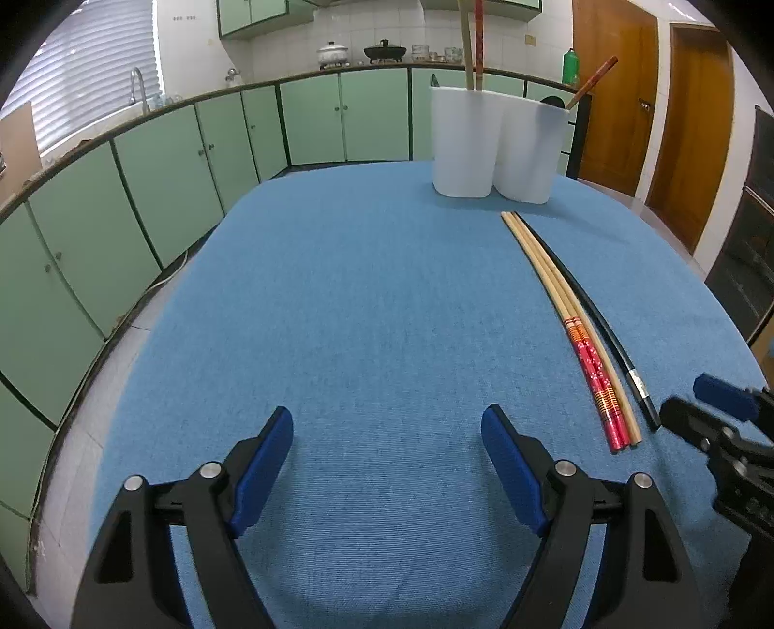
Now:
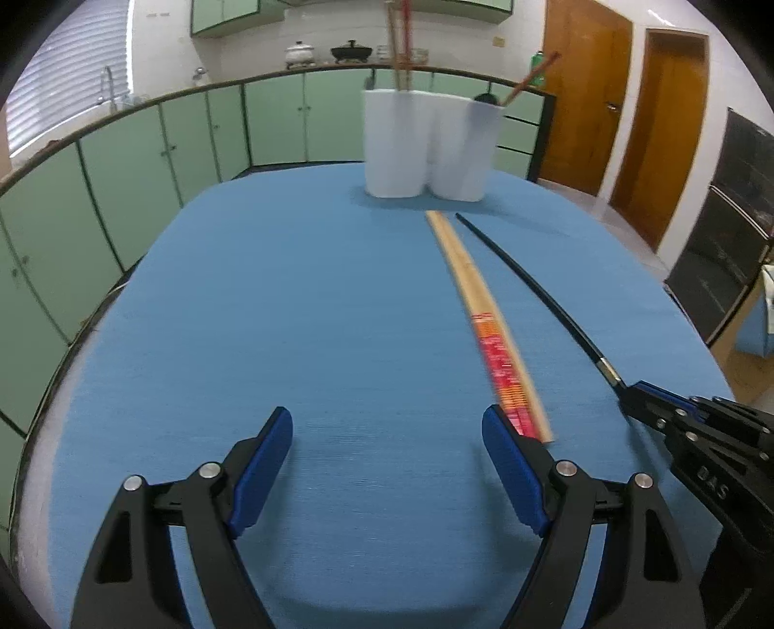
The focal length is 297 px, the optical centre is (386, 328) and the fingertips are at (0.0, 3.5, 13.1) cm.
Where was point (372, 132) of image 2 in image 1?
[442, 131]
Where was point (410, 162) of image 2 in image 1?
[481, 163]
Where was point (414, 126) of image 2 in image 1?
[485, 126]
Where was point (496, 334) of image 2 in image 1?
[587, 337]
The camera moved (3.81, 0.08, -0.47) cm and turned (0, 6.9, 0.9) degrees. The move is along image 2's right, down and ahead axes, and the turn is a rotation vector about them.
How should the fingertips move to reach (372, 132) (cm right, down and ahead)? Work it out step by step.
Same point in image 1: (442, 131)
Lens distortion: too large to triangulate
Estimated depth ≈ 25.2 cm
Right of the camera ≈ -1.5 cm
Down from the camera ≈ -19.8 cm
Offset = (right, down, depth) − fingertips = (-1.5, -19.8, 25.2) − (0.0, 3.5, 13.1) = (-1.5, -23.3, 12.1) cm
Between the fingers? no
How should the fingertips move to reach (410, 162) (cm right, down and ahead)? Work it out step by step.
Same point in image 1: (481, 163)
Lens distortion: too large to triangulate
Estimated depth ≈ 27.7 cm
Right of the camera ≈ 2.5 cm
Down from the camera ≈ -17.5 cm
Offset = (right, down, depth) − fingertips = (2.5, -17.5, 27.7) − (0.0, 3.5, 13.1) = (2.5, -21.0, 14.6) cm
Between the fingers? no
